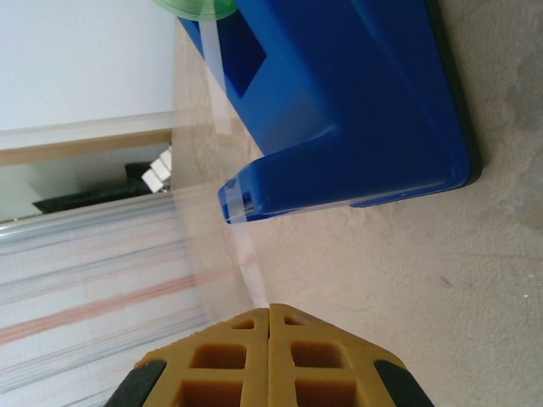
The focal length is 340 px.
Need depth of the point at (114, 388) from the camera. Give it in centimeters. 79.5
The point at (316, 276) is it farther from camera than the blue tape dispenser seen at (356, 102)? Reply YES or NO. YES
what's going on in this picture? a robot gripper with yellow-orange fingers is close to a blue tape dispenser on a light brown surface, with a striped fabric off to the side.
I want to know how far the point at (423, 157) is from the camera. Give it in centimeters. 9.1
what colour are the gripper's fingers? yellow-orange
Estimate, in the real 3D scene, the distance from the blue tape dispenser seen at (356, 102) to the point at (427, 43). Give it in centimeters. 2.9
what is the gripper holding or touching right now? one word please tape
